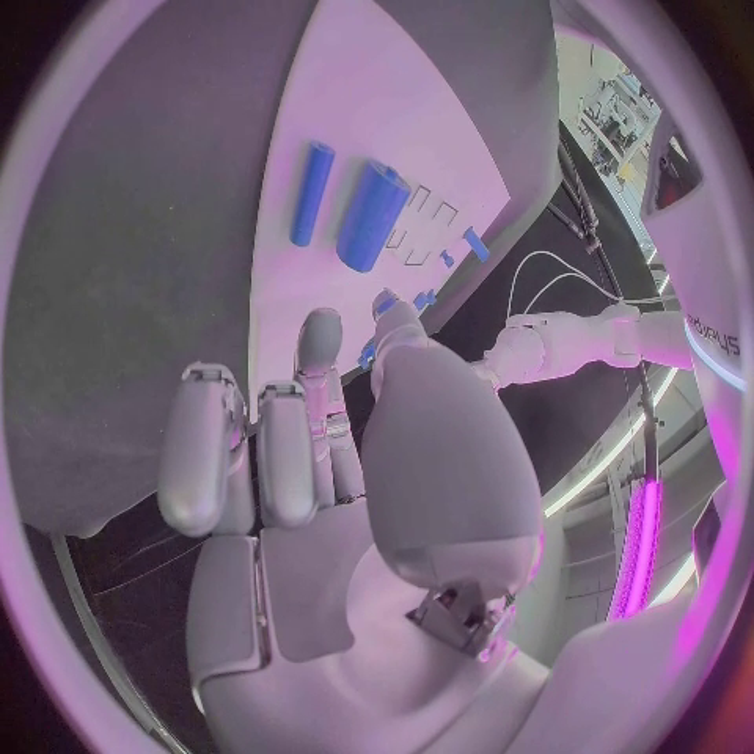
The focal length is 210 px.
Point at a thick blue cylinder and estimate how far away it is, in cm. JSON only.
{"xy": [380, 195], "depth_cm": 11.0}
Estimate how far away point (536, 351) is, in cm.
35.1
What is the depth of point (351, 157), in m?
0.102
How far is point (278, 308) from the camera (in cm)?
16.6
